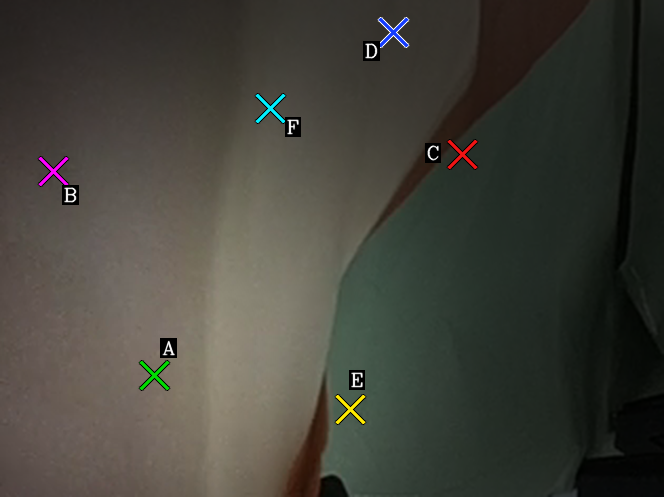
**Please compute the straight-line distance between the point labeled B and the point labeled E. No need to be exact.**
8 centimeters

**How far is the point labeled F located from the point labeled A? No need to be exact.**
6 centimeters

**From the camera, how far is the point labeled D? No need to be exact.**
16 centimeters

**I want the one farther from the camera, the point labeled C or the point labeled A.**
the point labeled C

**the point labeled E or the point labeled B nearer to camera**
the point labeled B

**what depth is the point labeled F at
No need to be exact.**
14 centimeters

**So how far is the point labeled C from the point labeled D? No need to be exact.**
3 centimeters

